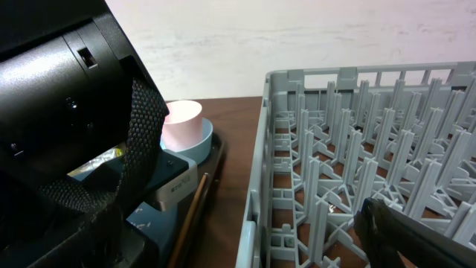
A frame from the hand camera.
(1) Quick check: is the hand left or right of the light blue bowl seen at <197, 152> in the frame?
Solution: right
(2) Picture the gripper moving 0.1 m forward the way it points: would its fingertips end up past the pink cup seen at <182, 134>? Write 1 for yes and 0 for no.
Solution: 0
(3) In the camera view, which horizontal direction from the pink cup seen at <182, 134> is the gripper in?
Solution: right
